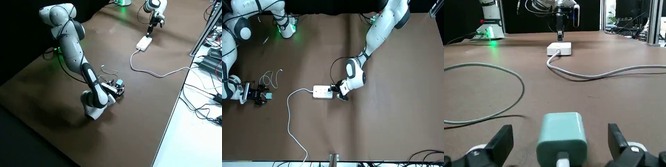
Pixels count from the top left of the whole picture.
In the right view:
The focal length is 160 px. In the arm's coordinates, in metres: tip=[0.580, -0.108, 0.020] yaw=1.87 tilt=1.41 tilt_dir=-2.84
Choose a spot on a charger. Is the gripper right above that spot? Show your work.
Charger: at (562, 135)
Spot straight below the gripper: (561, 124)
Error right in the image: about 0.001 m
Error up in the image: about -0.019 m
Image right, in the arm's axes = (cos(yaw), sin(yaw)) = (cos(1.87), sin(1.87)) = (-0.295, 0.956)
Image up, in the arm's axes = (-sin(yaw), cos(yaw)) = (-0.956, -0.295)
Move = error right * image right + error up * image up = 0.001 * (-0.295, 0.956) + (-0.019) * (-0.956, -0.295) = (0.018, 0.007) m
Target = tip + move = (0.580, -0.108) + (0.018, 0.007) = (0.598, -0.101) m
Length of the move = sqrt(0.018^2 + 0.007^2) = 0.019 m
Lined up (within 0.02 m)? 0.019 < 0.02, so yes
